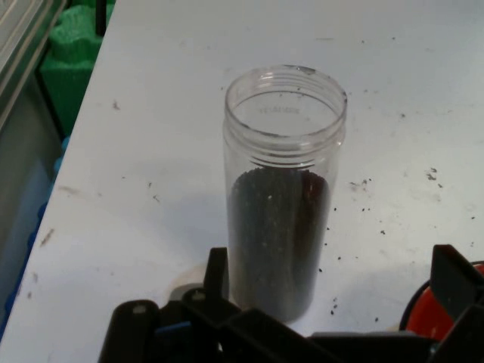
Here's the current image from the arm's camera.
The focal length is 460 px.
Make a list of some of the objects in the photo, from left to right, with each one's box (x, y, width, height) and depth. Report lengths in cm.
1. green foam block: [39, 0, 64, 135], 74.3 cm
2. clear plastic jar: [223, 65, 124, 256], 25.0 cm
3. red round object: [406, 264, 78, 76], 29.1 cm

